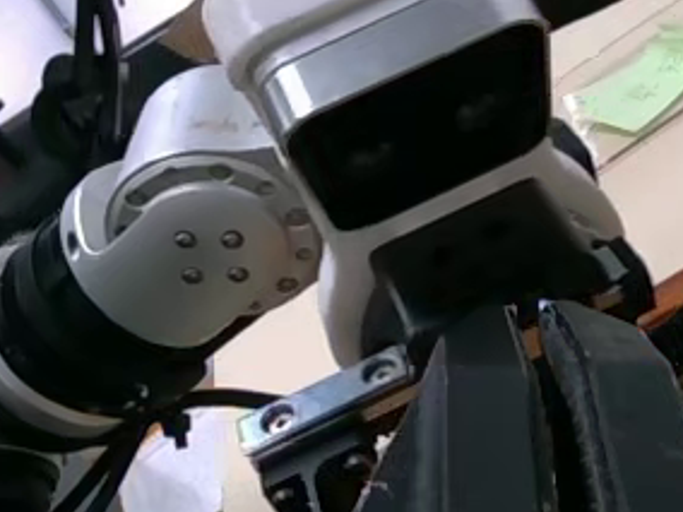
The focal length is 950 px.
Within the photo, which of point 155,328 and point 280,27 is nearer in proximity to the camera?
point 280,27

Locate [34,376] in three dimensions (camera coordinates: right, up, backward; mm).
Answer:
(-90, -36, -291)

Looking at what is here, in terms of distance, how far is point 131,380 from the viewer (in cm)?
28.8

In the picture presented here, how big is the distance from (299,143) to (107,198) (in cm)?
13.4

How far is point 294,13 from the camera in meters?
0.13

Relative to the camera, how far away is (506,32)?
123 mm

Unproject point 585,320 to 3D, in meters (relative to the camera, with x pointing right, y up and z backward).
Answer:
(0.023, -0.006, -0.086)

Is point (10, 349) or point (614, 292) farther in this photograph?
point (10, 349)

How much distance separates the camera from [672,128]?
1.521ft

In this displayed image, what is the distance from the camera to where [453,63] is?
126 mm

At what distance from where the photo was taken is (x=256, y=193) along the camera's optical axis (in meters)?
0.24

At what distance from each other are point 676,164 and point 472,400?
15.63 inches

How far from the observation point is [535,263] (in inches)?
6.16

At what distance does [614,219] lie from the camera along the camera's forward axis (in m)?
0.17

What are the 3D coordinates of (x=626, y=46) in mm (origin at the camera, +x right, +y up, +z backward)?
(148, 109, -480)

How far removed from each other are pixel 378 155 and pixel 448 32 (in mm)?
22

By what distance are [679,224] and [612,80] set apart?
13.3 centimetres

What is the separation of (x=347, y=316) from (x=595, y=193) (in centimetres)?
5.1

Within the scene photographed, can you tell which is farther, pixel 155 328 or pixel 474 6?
pixel 155 328

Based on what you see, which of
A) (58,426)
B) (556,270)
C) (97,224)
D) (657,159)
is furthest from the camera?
(657,159)

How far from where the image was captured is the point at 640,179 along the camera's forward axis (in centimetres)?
44.4

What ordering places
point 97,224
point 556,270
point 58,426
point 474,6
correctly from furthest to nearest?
point 58,426 > point 97,224 > point 556,270 > point 474,6

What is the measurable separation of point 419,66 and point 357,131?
0.044ft
